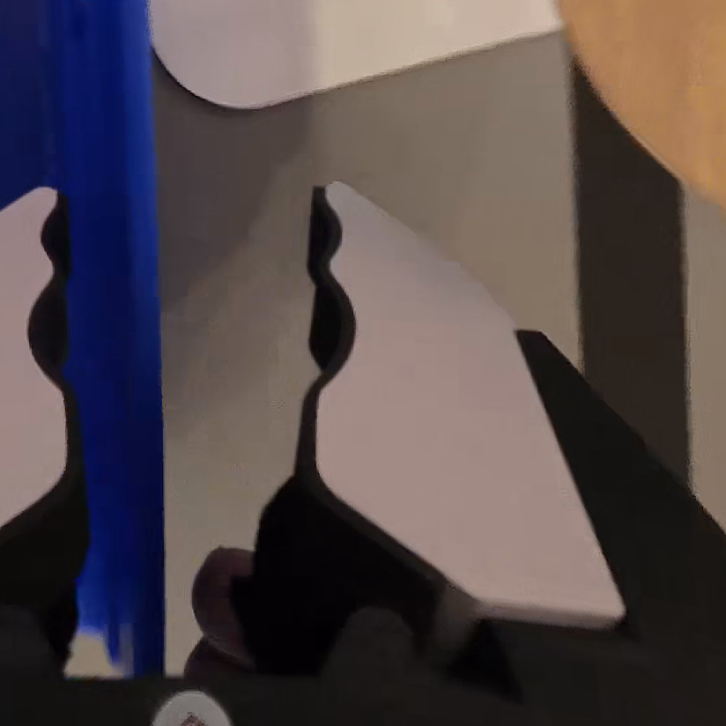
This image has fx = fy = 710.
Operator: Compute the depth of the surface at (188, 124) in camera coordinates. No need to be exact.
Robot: around 0.21 m
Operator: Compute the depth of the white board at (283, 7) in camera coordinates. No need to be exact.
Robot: around 0.21 m
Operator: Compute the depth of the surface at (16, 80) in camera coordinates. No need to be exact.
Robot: around 0.18 m
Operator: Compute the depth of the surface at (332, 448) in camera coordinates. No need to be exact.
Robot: around 0.08 m
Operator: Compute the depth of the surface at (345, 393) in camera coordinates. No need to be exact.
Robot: around 0.09 m
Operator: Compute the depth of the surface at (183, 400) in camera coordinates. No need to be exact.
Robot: around 0.23 m
